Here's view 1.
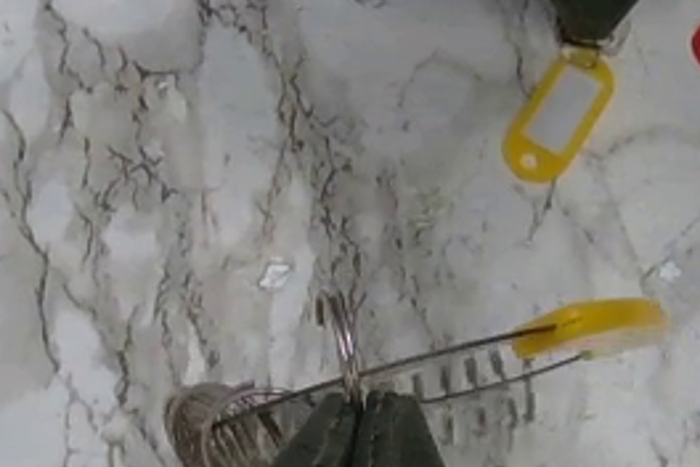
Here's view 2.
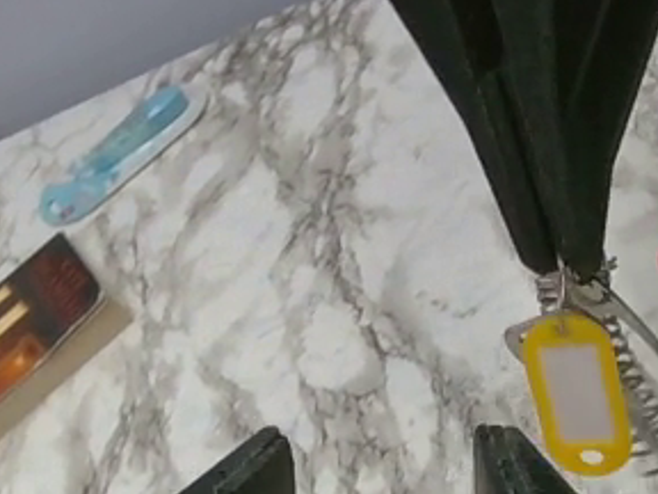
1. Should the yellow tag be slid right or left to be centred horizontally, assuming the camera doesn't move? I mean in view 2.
left
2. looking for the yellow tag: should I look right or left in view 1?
right
